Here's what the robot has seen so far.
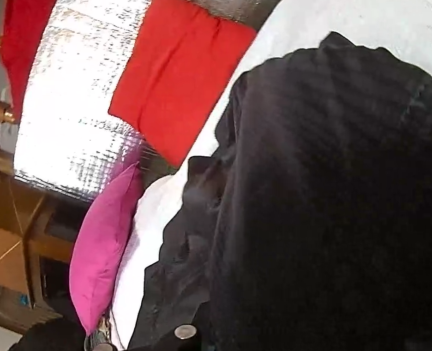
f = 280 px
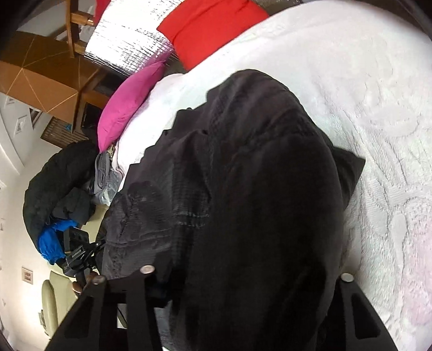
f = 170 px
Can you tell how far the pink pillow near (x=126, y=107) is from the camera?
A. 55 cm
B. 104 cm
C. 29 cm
A. 55 cm

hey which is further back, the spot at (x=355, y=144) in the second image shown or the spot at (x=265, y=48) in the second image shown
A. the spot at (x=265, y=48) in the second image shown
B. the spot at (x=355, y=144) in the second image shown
A. the spot at (x=265, y=48) in the second image shown

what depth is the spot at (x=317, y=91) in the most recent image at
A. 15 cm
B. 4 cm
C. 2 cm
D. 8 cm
A. 15 cm

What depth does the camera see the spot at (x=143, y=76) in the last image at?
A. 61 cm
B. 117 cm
A. 61 cm

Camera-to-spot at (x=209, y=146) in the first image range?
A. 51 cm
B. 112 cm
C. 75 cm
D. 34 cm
A. 51 cm

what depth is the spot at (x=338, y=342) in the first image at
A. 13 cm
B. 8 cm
B. 8 cm

